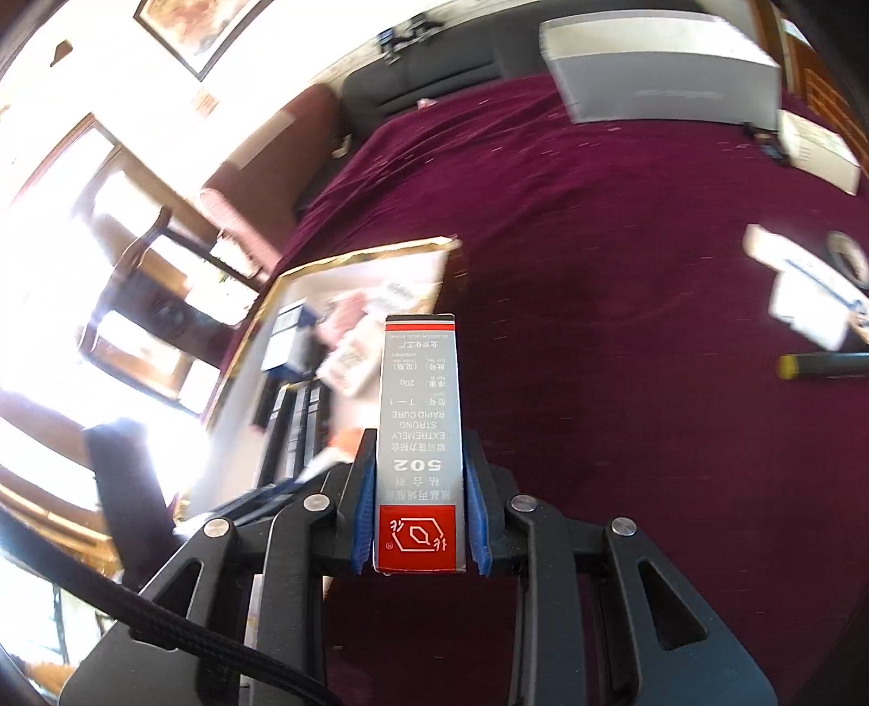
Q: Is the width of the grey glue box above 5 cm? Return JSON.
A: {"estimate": false}
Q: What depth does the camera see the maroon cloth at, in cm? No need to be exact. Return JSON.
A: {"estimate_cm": 20}
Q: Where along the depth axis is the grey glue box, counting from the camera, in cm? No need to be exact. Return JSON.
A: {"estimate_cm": 11}
